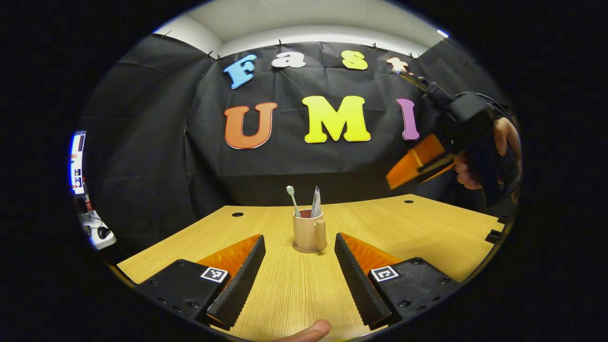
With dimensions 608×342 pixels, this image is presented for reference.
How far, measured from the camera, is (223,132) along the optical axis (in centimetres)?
70.0

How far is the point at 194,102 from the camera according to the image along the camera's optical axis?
65.1 centimetres

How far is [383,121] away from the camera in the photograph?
2.316ft

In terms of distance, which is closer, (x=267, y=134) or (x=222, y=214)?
(x=222, y=214)

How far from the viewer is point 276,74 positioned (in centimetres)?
72.2

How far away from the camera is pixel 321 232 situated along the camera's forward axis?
315mm

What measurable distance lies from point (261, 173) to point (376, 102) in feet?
2.548

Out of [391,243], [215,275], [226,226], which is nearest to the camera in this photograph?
[215,275]

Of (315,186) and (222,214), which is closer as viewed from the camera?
(222,214)

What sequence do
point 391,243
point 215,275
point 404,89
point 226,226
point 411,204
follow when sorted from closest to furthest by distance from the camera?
1. point 215,275
2. point 391,243
3. point 226,226
4. point 411,204
5. point 404,89

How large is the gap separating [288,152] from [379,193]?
21.01 inches

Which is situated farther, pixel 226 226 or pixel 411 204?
pixel 411 204

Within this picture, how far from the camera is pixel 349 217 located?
51.4 cm

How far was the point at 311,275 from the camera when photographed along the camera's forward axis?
0.226 metres

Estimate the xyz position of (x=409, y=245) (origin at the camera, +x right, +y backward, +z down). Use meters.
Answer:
(0.263, -0.259, 0.197)

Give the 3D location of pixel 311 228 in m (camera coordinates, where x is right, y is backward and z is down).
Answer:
(0.023, -0.327, 0.143)

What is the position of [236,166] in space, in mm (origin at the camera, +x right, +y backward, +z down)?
(-321, -700, -44)

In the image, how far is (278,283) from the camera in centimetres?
20.1

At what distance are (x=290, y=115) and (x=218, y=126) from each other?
392 mm

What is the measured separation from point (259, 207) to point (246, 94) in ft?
2.331

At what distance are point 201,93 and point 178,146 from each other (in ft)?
1.322

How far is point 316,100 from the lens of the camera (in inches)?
27.95

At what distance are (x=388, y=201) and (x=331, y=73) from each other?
87.9cm
